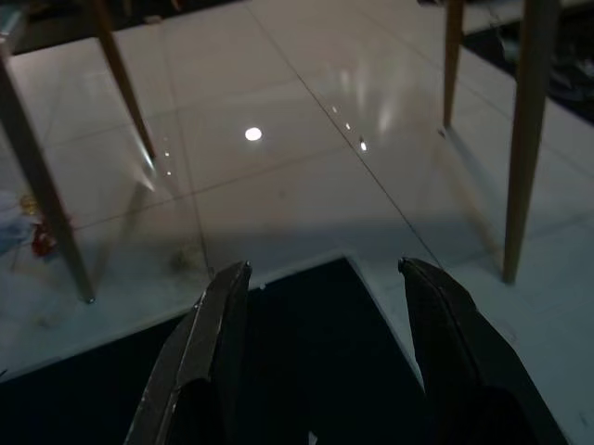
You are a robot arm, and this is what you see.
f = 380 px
Which one is farther, camera-wise: point (206, 230) or point (548, 67)? Reply in plain English. The more distant is point (206, 230).
Checking: how far is point (366, 172) from my camera right now? No need to be exact. Reply in plain English. About 1262 millimeters.
Is point (75, 318) nearer to the camera than point (533, 158), or the other way round? Reply in plain English. That would be point (533, 158).
How much distance separates the camera from point (77, 303)? No need to be exact. Reply in plain English. Depth: 1029 millimeters.
